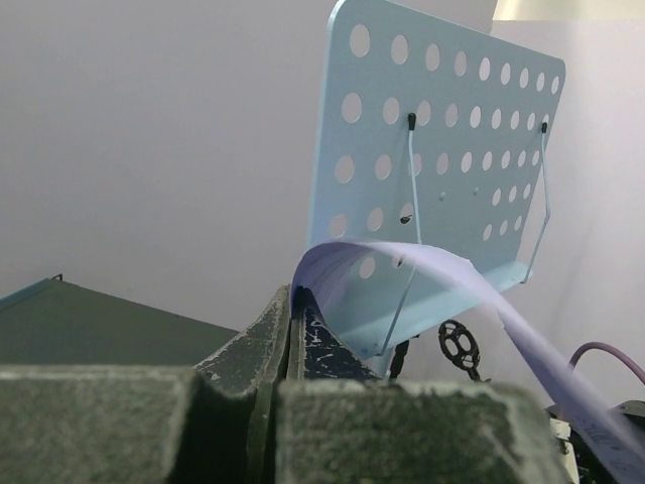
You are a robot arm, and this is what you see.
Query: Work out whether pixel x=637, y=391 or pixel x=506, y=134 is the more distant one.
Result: pixel x=637, y=391
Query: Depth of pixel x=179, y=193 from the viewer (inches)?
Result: 27.0 inches
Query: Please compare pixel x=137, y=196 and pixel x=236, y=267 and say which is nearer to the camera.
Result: pixel x=137, y=196
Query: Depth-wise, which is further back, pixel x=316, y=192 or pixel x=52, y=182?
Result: pixel x=52, y=182
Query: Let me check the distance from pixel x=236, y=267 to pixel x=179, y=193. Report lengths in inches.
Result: 7.0 inches
